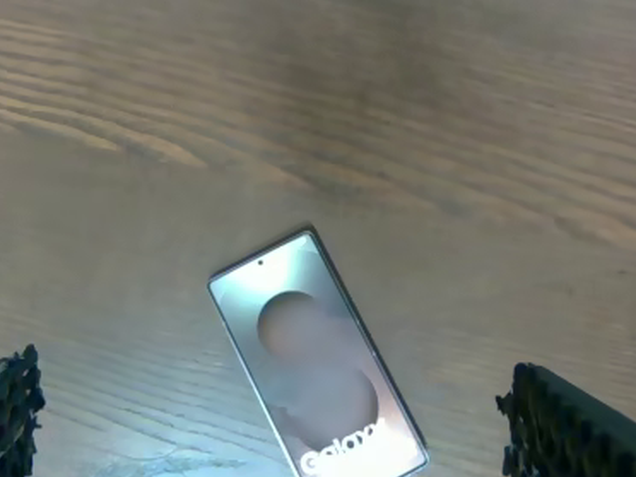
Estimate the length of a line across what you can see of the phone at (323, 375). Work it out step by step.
Actual span: about 8.1 cm
Edges: (262, 408), (376, 349)
Apparent span = sqrt((376 - 262)^2 + (408 - 349)^2) = 128 px
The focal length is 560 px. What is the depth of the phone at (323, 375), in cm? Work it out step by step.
Distance = focal length * actual span / apparent span = 560 * 8.1 / 128 = 35.4 cm
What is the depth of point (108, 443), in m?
0.351
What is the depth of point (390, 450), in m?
0.345
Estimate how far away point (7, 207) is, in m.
0.379
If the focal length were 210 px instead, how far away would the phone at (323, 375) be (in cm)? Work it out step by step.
Distance = focal length * actual span / apparent span = 210 * 8.1 / 128 = 13.3 cm
